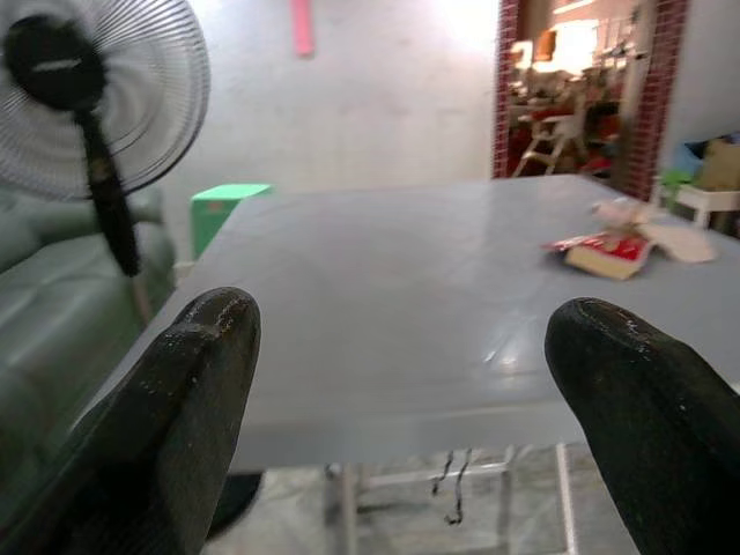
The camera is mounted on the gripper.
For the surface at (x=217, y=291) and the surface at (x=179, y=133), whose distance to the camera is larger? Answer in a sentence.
Of the surface at (x=217, y=291) and the surface at (x=179, y=133), the one sitting further away is the surface at (x=179, y=133).
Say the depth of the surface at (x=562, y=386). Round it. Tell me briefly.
The camera is separated from the surface at (x=562, y=386) by 10cm.
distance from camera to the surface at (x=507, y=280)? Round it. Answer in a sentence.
Along the camera's viewing axis, the surface at (x=507, y=280) is 54cm out.
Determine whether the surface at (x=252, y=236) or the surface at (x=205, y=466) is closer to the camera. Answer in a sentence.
Of the surface at (x=252, y=236) and the surface at (x=205, y=466), the lower depth value goes to the surface at (x=205, y=466).
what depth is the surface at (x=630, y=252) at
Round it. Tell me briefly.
The surface at (x=630, y=252) lies at roughly 56cm from the camera.
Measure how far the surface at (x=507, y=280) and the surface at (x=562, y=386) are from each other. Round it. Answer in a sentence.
The actual distance between the surface at (x=507, y=280) and the surface at (x=562, y=386) is close to 46cm.
